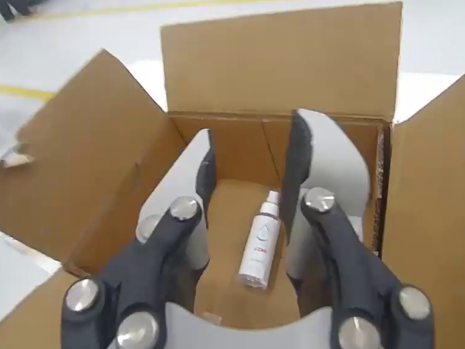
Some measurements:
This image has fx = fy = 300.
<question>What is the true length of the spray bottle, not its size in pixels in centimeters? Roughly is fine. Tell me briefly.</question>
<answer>Best guess, 13 cm.</answer>
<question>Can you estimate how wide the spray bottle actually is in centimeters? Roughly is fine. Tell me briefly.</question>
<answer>The spray bottle: about 4 cm.</answer>
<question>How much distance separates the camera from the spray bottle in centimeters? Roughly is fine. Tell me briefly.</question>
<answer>I'd estimate 39 cm.</answer>
